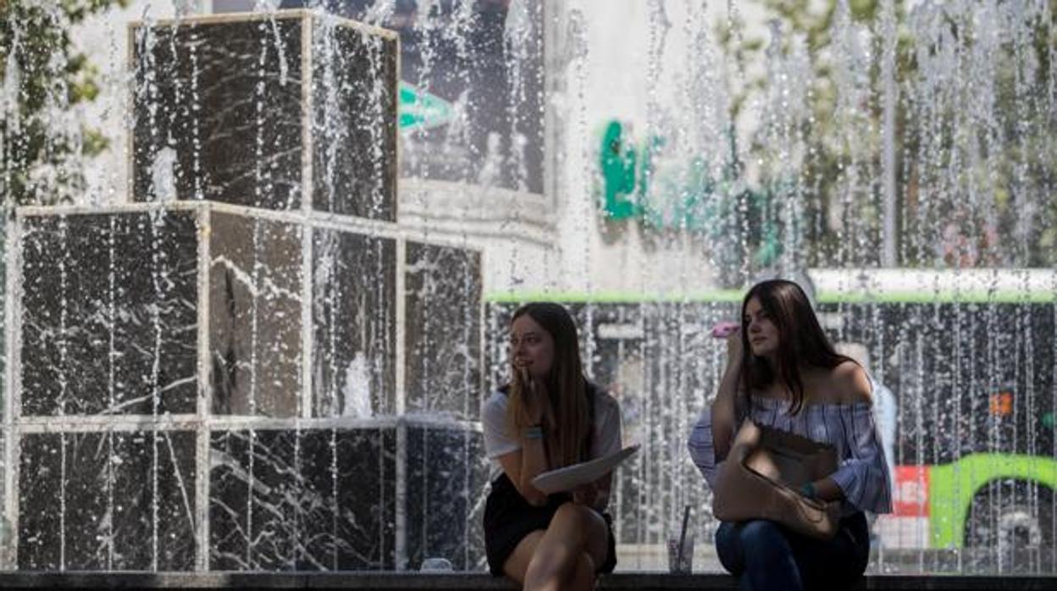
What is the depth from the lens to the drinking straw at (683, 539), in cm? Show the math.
Edges: (687, 505), (678, 572)
Actual size parallel to the image plane ≈ 20.0 cm
Size in pixels = sqrt((687 - 678)^2 + (572 - 505)^2) = 68 px
Focal length ≈ 2770 px
Depth = focal length * actual size / size in pixels = 2770 * 20.0 / 68 = 814.7 cm
